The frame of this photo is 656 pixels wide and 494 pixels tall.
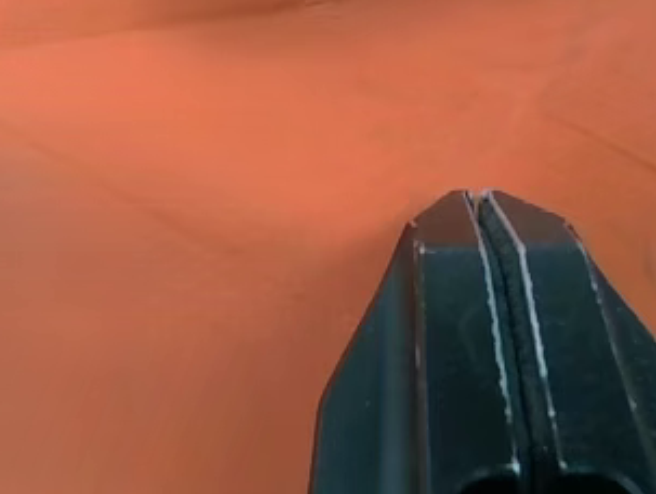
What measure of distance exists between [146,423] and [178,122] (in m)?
0.04

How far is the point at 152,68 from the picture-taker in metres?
0.11

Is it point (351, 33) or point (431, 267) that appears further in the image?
point (351, 33)

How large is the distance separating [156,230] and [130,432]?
24 mm

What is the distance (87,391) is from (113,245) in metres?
0.02

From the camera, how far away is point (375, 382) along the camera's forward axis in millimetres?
65

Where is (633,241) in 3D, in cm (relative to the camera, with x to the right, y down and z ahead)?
(3.7, -0.1, 10.1)

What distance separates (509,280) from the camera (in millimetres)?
70

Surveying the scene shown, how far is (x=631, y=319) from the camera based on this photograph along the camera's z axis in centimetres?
6.8

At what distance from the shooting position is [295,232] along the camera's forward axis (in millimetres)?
102

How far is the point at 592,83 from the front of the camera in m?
0.11

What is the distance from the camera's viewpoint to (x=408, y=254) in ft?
0.24

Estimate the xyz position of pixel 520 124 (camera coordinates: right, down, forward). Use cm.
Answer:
(2.5, -1.6, 10.9)

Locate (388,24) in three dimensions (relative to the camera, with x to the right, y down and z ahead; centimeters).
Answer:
(0.8, -3.1, 11.7)

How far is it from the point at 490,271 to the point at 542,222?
11 millimetres

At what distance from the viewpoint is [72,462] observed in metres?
0.09

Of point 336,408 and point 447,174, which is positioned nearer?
point 336,408

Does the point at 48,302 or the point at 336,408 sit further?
the point at 48,302

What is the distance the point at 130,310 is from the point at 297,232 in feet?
0.07

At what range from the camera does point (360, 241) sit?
0.10 m

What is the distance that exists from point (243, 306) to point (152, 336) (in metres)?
0.01
